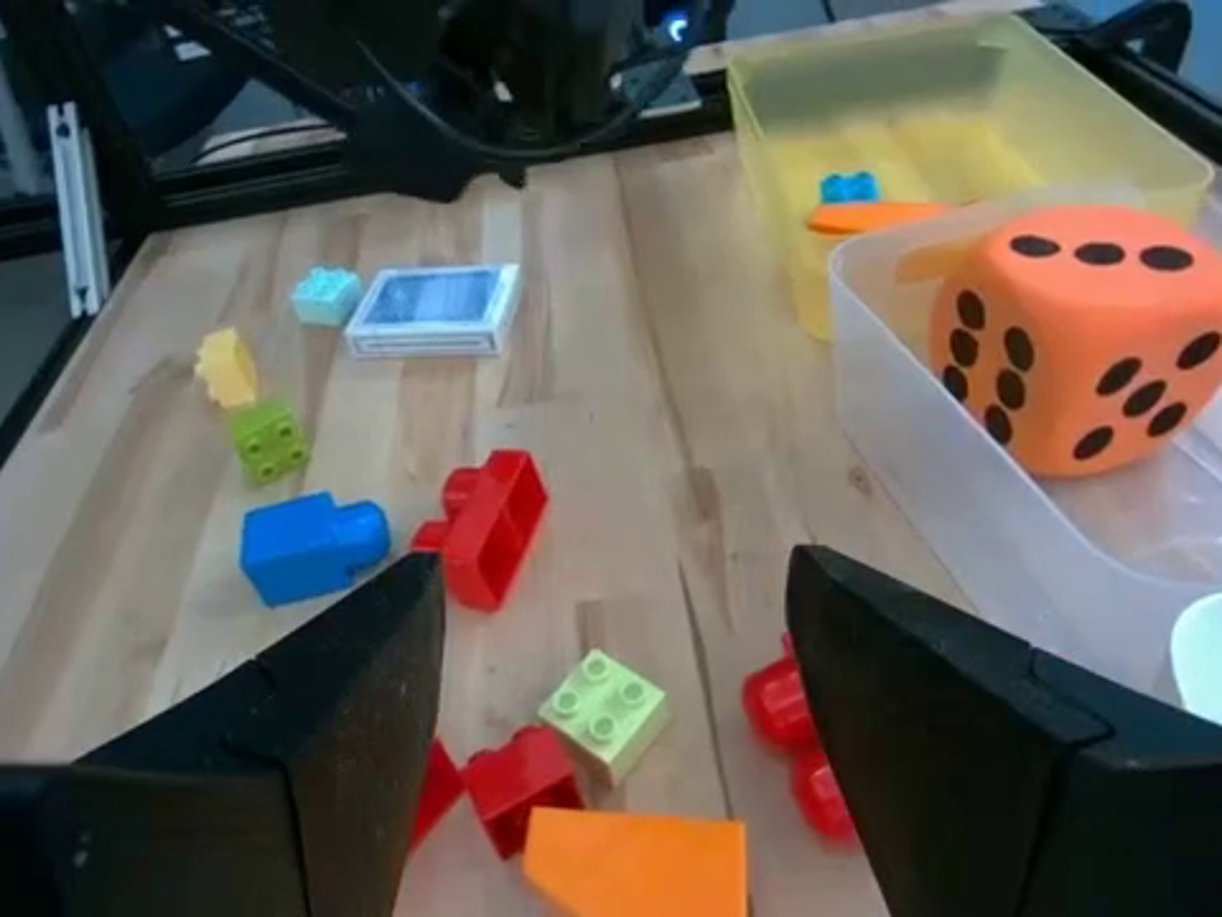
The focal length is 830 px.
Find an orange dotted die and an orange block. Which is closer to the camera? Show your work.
Orange dotted die: at (1088, 309), depth ≈ 28.7 cm
Orange block: at (619, 864), depth ≈ 23.0 cm
Comparison: 23.0 < 28.7
Closer: orange block
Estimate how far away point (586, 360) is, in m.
0.452
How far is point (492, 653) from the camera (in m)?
0.325
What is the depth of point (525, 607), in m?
0.339
